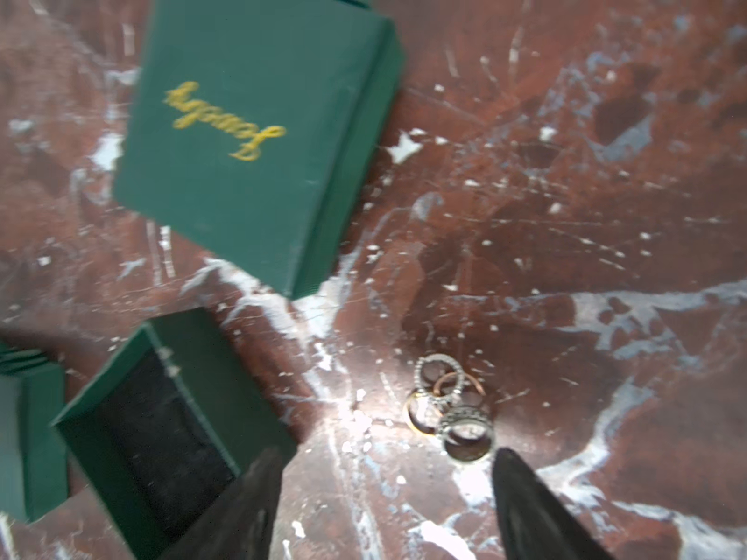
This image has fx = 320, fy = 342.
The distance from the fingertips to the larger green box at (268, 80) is 11.5 centimeters.
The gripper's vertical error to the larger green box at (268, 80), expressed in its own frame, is 9.6 centimeters up.
